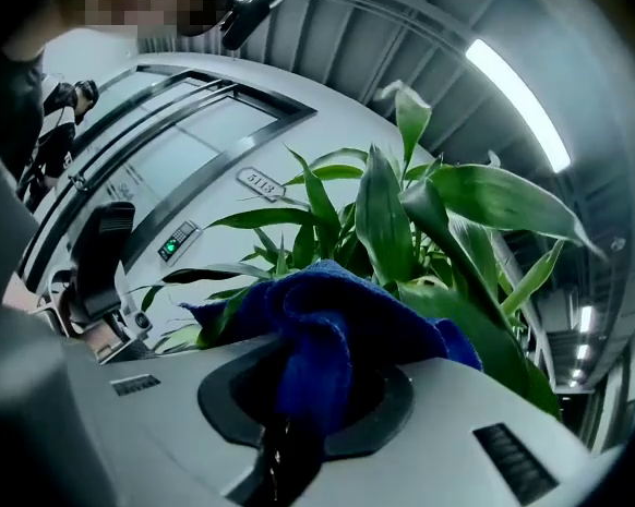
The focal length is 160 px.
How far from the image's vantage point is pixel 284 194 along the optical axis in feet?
2.433

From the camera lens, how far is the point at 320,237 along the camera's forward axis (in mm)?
263

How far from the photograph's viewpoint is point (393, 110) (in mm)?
1271

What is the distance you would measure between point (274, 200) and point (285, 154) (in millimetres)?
336

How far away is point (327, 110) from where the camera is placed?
1115mm

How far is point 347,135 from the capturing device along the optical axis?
1044mm

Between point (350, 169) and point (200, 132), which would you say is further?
point (200, 132)

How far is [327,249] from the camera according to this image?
0.862 ft

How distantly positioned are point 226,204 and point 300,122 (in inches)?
32.18

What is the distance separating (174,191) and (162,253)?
0.328 meters

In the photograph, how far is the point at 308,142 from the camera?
911mm

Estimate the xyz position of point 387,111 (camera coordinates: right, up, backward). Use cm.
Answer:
(74.4, 146.2, -130.8)

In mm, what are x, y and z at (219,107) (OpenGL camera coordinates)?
(-791, 1186, -935)

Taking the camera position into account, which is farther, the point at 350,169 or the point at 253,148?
the point at 253,148

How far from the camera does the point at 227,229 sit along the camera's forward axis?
2.047ft

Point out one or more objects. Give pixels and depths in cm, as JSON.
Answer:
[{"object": "door number plate", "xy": [260, 183], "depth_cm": 73.0}]

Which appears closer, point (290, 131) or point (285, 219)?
point (285, 219)

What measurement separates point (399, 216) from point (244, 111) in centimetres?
148.7
